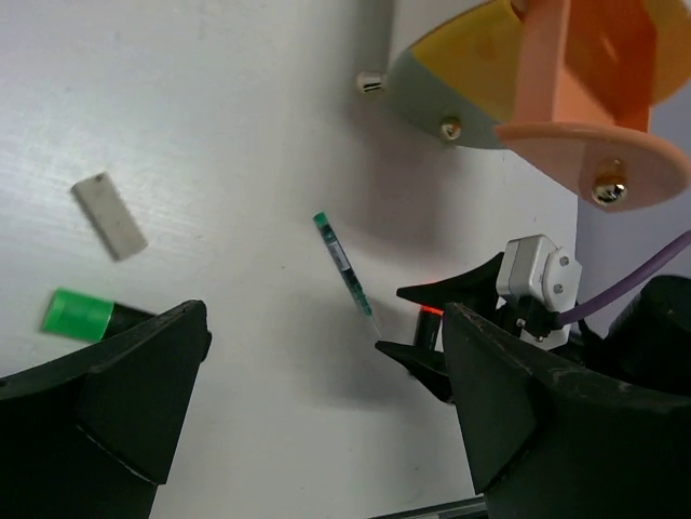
lateral correction for the white eraser @ (97, 195)	left
